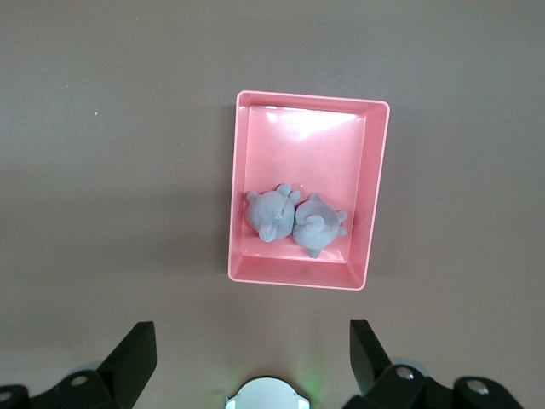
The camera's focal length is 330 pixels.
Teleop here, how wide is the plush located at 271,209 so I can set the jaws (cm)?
approx. 9.1 cm
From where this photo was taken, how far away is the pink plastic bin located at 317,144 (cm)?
approx. 62.2 cm
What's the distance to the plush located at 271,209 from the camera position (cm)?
approx. 58.8 cm
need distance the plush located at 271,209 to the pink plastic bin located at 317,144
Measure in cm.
approx. 15.3 cm
